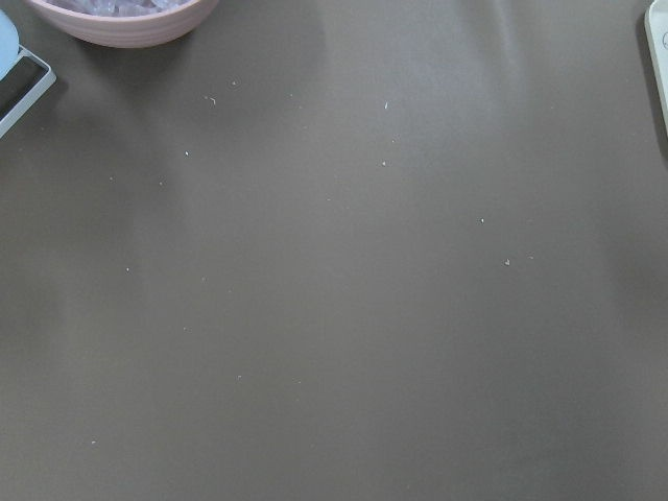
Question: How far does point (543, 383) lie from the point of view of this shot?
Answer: About 47.0 centimeters.

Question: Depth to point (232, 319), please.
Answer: Maybe 40.7 centimeters.

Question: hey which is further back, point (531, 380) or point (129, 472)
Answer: point (531, 380)

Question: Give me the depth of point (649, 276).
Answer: Around 52.2 centimeters.

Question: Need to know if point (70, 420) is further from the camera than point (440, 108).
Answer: No

